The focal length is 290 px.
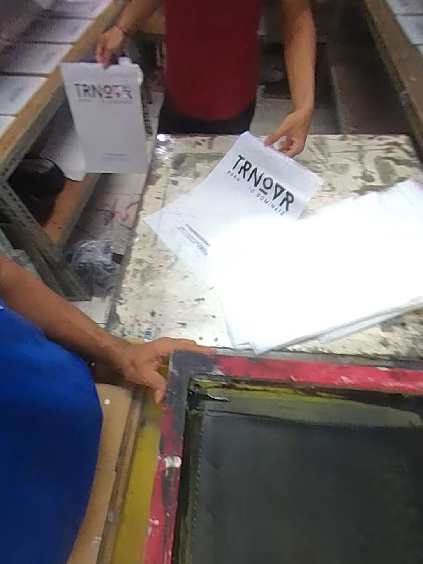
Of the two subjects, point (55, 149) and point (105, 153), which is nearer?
point (105, 153)

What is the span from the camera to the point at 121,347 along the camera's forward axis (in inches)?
18.08

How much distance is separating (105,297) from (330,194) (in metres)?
1.099

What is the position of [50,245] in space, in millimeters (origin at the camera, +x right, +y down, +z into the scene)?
(-620, -142, 1117)

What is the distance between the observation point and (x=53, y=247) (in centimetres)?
112.2

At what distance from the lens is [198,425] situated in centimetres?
40.4

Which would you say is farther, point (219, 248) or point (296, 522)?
point (219, 248)

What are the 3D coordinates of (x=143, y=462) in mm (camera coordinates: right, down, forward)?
(-109, 290, 465)

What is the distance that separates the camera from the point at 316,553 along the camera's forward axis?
1.116ft

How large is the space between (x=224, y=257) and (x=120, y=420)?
35.6 cm

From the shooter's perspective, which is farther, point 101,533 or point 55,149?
point 55,149

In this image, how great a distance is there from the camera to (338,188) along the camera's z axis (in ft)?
2.316

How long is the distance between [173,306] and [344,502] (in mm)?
389

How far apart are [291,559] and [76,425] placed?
29.2 cm

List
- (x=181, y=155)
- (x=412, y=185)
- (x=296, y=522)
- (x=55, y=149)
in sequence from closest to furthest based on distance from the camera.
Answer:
(x=296, y=522)
(x=412, y=185)
(x=181, y=155)
(x=55, y=149)

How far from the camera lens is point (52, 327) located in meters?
0.422

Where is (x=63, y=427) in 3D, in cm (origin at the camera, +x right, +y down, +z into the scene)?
(-14.9, 14.7, 29.2)

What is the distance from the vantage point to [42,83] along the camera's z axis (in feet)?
3.457

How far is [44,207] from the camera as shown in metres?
1.127

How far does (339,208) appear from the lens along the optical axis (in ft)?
2.075

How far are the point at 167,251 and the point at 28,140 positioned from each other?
2.377 ft

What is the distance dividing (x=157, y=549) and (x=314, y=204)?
2.177 ft

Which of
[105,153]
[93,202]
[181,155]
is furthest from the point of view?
[93,202]
